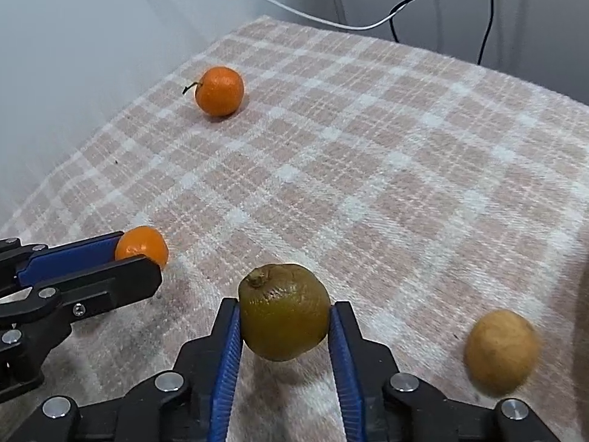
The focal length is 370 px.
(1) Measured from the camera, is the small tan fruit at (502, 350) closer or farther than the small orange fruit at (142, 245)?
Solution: closer
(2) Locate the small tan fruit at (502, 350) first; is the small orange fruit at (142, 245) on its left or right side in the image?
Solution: left
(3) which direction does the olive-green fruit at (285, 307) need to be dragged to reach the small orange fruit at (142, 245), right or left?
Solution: left
